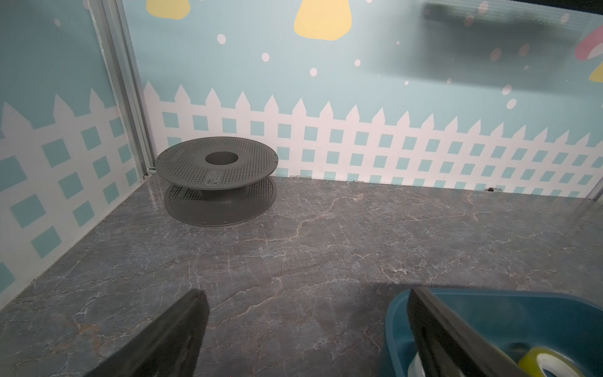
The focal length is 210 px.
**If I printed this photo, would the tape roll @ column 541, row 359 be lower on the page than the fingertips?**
Yes.

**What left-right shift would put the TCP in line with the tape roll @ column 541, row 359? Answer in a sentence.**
The lateral move that lines the hand up with the tape roll @ column 541, row 359 is 23.4 centimetres to the right.

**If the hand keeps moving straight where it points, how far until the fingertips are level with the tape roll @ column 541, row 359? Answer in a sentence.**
Depth-wise, along the approach, the tape roll @ column 541, row 359 lies in front of the fingers by 4.9 centimetres.

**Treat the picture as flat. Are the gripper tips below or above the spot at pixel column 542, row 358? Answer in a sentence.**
The gripper tips appear above the spot at pixel column 542, row 358 in the picture.

